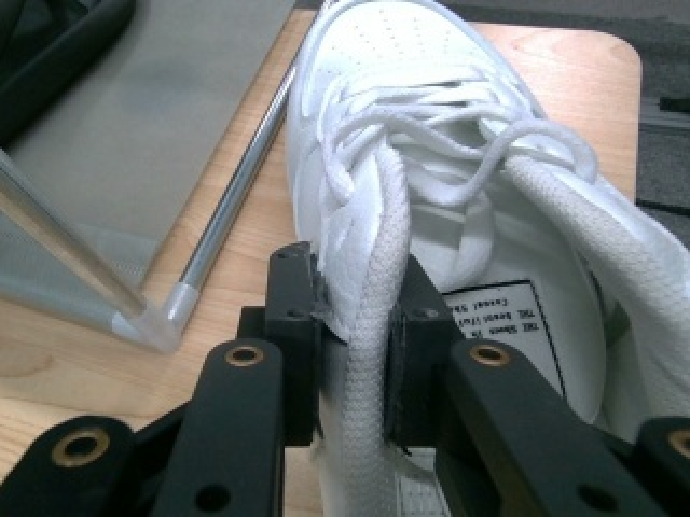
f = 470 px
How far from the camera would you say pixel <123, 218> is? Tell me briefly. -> Pixel <123, 218> sits about 0.220 m away.
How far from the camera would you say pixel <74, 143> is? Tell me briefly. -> Pixel <74, 143> sits about 0.248 m away.
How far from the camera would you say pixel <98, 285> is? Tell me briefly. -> Pixel <98, 285> sits about 0.139 m away.
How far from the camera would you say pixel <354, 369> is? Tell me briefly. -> Pixel <354, 369> sits about 0.085 m away.
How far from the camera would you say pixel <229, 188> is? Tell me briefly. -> Pixel <229, 188> sits about 0.224 m away.
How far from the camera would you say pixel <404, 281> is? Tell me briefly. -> Pixel <404, 281> sits about 0.093 m away.
